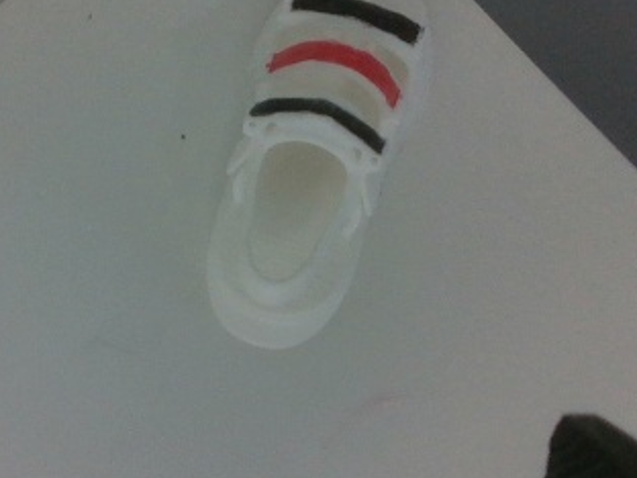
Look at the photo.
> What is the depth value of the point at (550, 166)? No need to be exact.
33 cm
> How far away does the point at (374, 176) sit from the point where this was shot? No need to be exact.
29 cm
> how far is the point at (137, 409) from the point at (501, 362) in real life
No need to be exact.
12 cm
